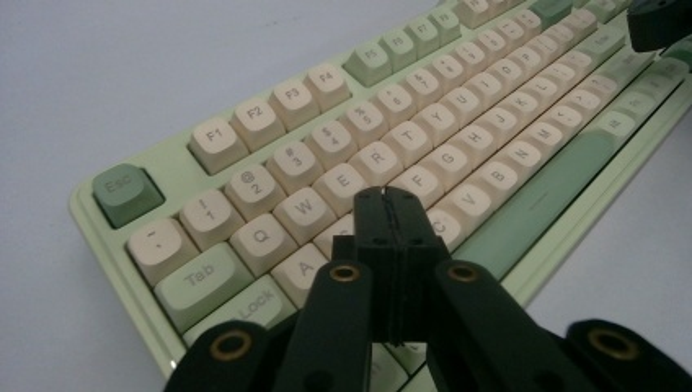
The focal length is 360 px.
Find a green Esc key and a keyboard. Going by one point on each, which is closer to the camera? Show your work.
Green Esc key: pixel (128, 196), depth ≈ 12.3 cm
Keyboard: pixel (498, 110), depth ≈ 16.8 cm
Compare the depths: 12.3 < 16.8
Closer: green Esc key
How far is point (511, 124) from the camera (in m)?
0.16
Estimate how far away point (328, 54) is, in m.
0.23
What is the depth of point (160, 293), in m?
0.11
